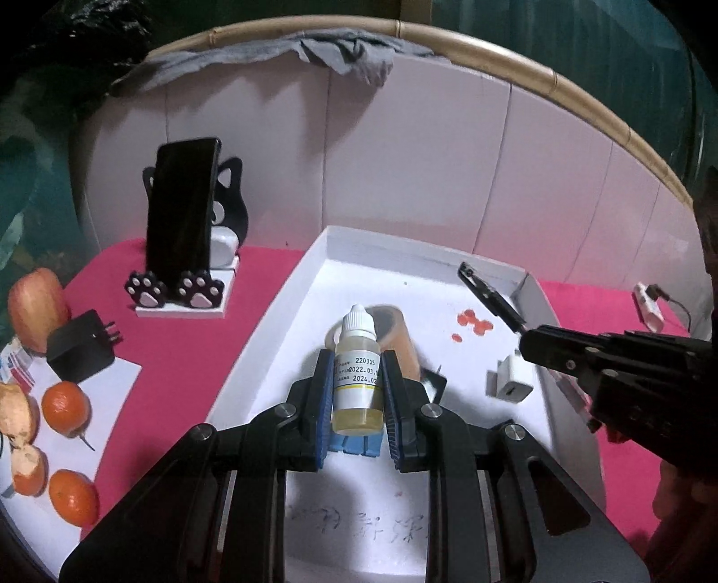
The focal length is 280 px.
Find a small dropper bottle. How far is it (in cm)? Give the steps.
Pixel: (358, 363)
Endpoints: (334, 370), (379, 370)
Span in the image = 379 - 334 = 45 px
Real span ~ 1.8 cm
Depth = focal length * real span / span in the image = 280 * 1.8 / 45 = 11.2 cm
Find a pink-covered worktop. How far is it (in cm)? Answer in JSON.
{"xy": [180, 359], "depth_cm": 19.1}
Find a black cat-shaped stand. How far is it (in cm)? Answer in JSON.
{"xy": [204, 290], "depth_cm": 21.5}
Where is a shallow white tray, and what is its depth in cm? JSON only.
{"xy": [314, 256], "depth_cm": 28.1}
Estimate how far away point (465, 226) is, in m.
0.32
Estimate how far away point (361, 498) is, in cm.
13.2
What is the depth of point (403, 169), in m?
0.28
